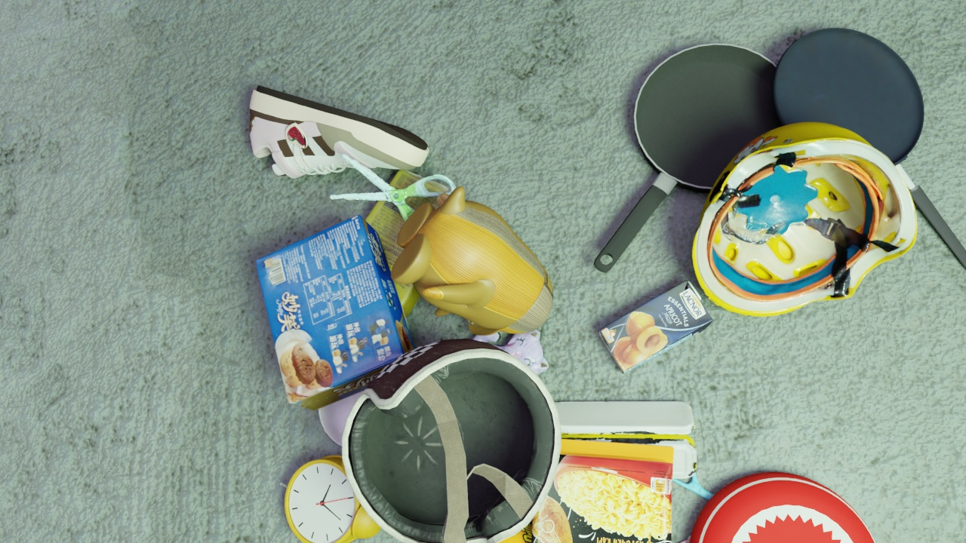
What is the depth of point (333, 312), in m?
0.849
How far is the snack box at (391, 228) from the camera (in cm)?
96.2
